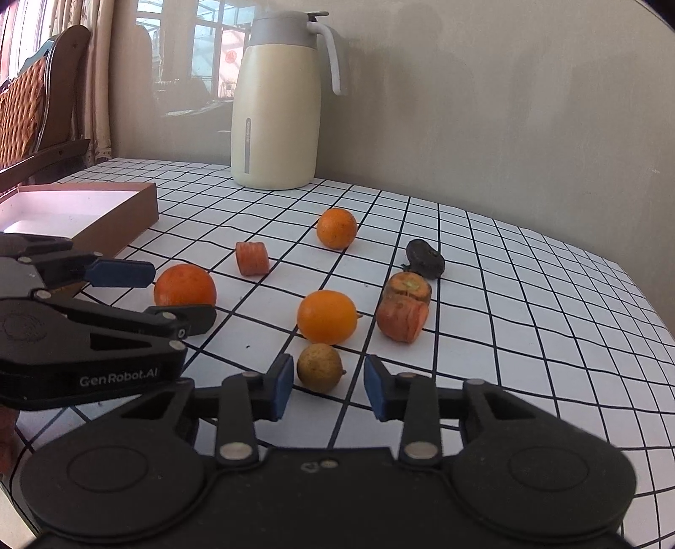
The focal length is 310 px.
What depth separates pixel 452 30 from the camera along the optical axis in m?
0.341

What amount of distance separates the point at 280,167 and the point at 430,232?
223mm

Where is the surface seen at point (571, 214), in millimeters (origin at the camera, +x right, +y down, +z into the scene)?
(421, -125, 421)

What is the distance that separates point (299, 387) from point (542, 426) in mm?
132

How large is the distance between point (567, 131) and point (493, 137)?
139 millimetres

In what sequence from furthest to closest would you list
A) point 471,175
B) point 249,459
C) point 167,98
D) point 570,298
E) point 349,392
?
1. point 167,98
2. point 471,175
3. point 570,298
4. point 349,392
5. point 249,459

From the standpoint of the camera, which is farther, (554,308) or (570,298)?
(570,298)

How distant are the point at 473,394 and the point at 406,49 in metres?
0.513

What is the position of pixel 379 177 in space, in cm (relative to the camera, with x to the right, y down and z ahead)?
(8.5, -18.5, 50.9)

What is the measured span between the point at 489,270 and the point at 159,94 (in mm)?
735

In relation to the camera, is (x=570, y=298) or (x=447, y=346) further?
(x=570, y=298)

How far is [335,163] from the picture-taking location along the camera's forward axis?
1.707 ft

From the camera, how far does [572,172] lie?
38.7 centimetres

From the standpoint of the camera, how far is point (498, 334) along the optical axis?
0.222 meters

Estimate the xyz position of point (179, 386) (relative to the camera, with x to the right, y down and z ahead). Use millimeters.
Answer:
(-44, 29, 82)

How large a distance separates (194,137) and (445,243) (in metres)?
0.547

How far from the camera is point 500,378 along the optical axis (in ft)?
0.600

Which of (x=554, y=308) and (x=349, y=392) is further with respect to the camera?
(x=554, y=308)

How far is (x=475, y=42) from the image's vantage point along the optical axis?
34.0cm

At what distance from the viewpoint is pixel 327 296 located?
190 millimetres

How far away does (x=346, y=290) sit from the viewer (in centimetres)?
25.2

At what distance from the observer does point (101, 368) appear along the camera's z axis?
7.9cm

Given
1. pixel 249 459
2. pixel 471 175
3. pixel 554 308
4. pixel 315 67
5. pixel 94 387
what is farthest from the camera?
pixel 471 175
